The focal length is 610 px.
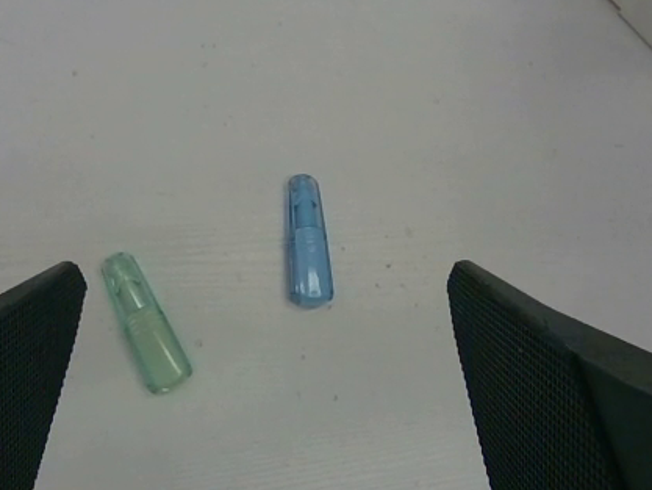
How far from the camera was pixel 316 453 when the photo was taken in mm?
374

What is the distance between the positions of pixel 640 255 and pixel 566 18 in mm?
204

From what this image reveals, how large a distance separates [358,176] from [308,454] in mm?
182

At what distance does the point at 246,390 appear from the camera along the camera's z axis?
1.213 ft

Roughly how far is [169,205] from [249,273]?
0.07 m

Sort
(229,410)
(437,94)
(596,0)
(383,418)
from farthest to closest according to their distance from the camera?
(596,0) → (437,94) → (383,418) → (229,410)

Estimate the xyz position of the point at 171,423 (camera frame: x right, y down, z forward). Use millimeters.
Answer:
(-89, 102, 353)

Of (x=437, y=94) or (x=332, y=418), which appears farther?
(x=437, y=94)

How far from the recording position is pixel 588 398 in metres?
0.09

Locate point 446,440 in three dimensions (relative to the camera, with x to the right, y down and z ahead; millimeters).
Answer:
(76, 124, 400)

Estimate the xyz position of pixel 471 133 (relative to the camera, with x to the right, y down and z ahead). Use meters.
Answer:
(0.108, -0.083, 0.456)

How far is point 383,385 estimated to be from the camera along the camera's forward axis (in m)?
0.40

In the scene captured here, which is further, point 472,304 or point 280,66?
point 280,66

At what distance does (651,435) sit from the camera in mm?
72

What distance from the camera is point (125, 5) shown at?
0.40 meters

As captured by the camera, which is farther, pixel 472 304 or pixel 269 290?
pixel 269 290

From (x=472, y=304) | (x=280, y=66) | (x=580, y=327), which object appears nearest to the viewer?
(x=580, y=327)

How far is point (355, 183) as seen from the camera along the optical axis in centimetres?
42.0

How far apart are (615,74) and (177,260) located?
1.282 ft

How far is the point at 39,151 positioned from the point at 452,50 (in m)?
0.31

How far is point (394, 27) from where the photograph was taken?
457mm

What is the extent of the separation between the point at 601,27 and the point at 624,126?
90 millimetres

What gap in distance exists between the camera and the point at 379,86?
44.2 centimetres
